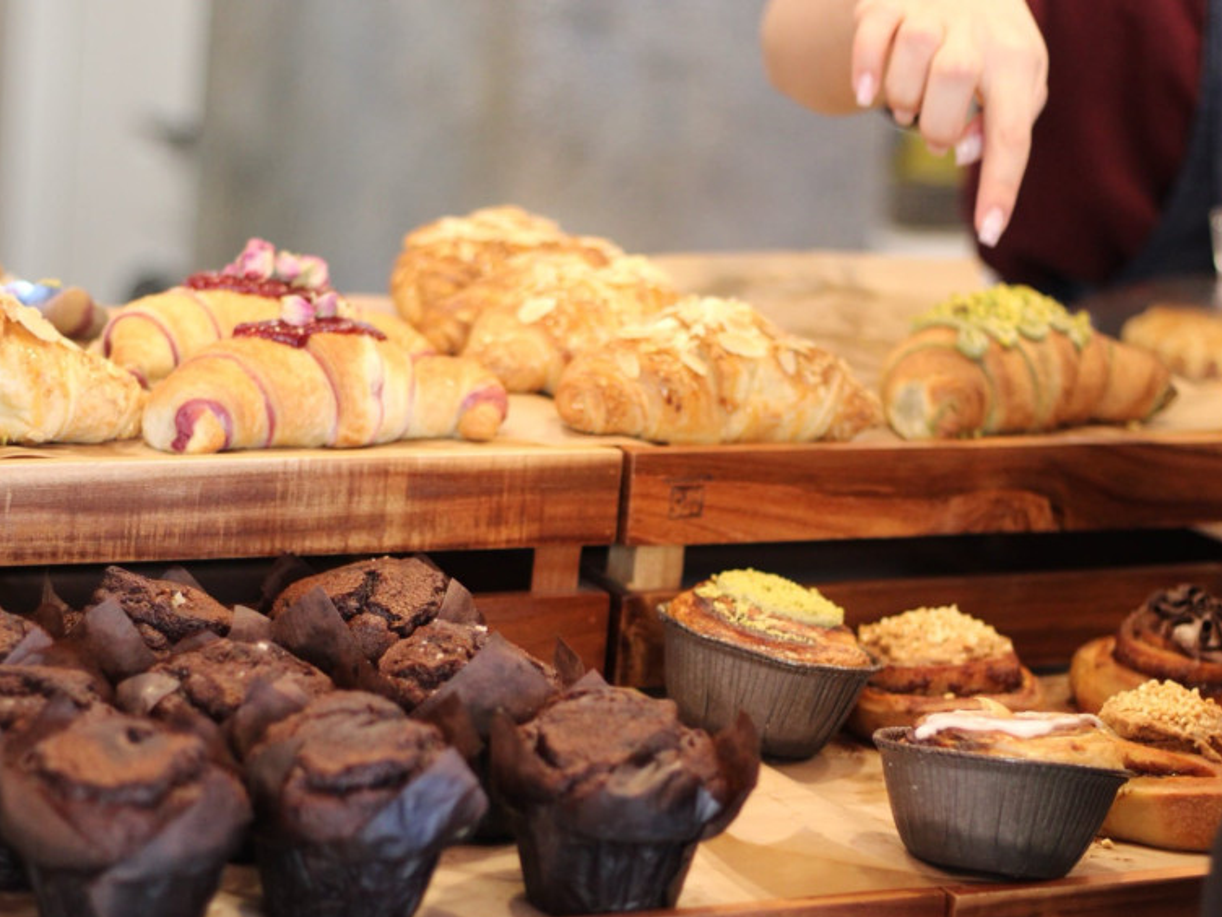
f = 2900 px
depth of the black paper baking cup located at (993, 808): 1.11m
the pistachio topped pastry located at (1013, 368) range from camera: 1.44m
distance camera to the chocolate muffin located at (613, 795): 1.02m
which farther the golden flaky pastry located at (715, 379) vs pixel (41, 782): the golden flaky pastry located at (715, 379)
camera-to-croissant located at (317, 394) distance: 1.26m
